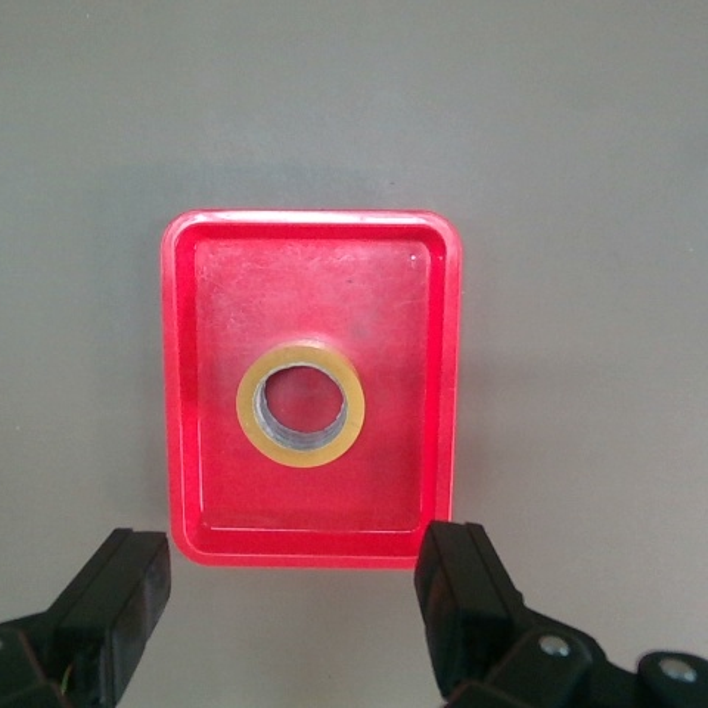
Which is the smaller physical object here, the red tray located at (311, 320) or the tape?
The tape.

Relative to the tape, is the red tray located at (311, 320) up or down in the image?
Up.

